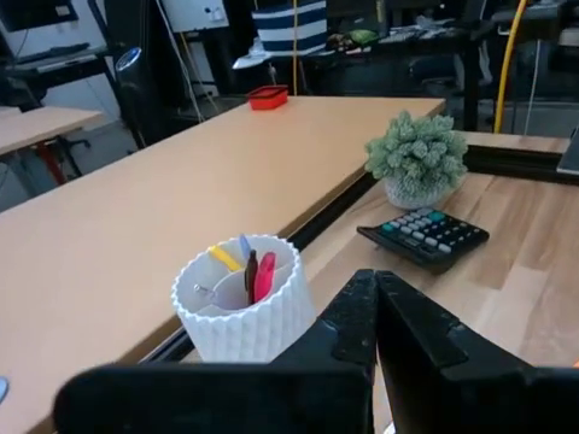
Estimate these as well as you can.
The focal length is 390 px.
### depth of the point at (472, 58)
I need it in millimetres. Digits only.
2166

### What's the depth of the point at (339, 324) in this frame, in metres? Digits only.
0.070

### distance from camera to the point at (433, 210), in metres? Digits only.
0.564

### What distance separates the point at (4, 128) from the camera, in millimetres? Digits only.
2202

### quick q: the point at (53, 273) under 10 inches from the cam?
nope

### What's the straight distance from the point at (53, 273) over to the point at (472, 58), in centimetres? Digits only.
230.6

